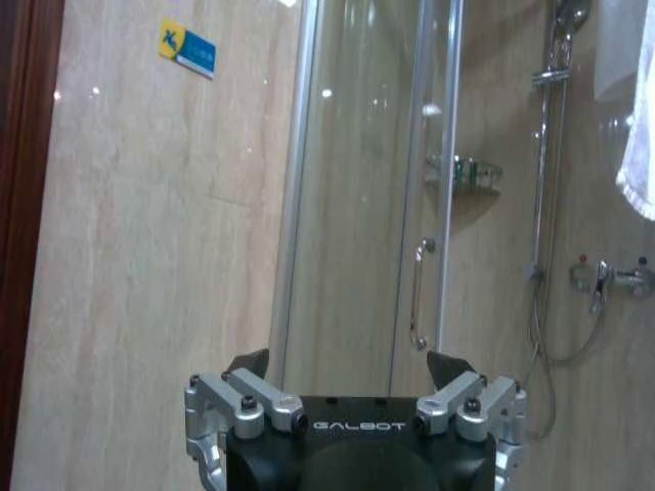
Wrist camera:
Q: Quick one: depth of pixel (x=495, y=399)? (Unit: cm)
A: 13.8
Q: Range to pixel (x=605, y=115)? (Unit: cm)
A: 102.4
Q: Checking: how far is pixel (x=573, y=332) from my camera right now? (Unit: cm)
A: 104.4
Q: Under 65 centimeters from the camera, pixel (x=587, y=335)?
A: no
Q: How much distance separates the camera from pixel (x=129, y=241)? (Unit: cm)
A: 66.0
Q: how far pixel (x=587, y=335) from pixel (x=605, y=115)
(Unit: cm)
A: 51.3
